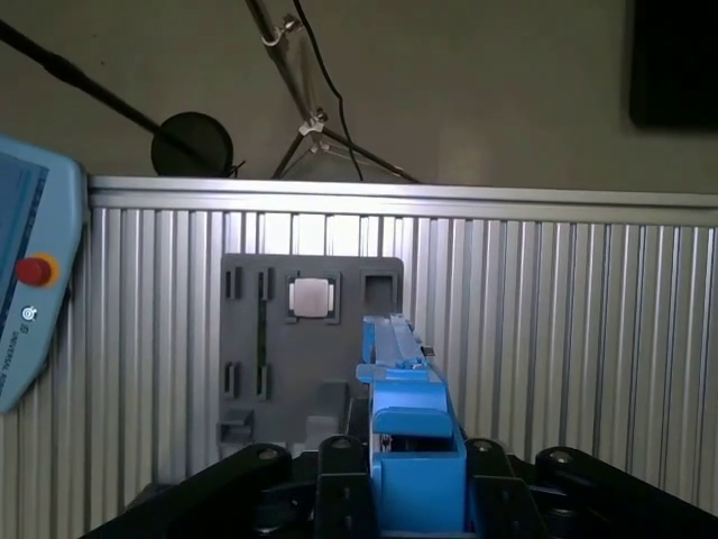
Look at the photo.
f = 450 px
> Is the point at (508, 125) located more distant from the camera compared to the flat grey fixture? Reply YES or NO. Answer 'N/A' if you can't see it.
YES
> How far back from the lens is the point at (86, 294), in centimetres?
50.8 cm
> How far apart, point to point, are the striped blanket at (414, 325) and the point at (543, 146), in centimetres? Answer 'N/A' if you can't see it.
N/A
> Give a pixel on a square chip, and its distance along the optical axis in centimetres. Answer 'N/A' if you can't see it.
(312, 297), 48.7 cm
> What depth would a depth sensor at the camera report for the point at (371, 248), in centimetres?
50.7 cm
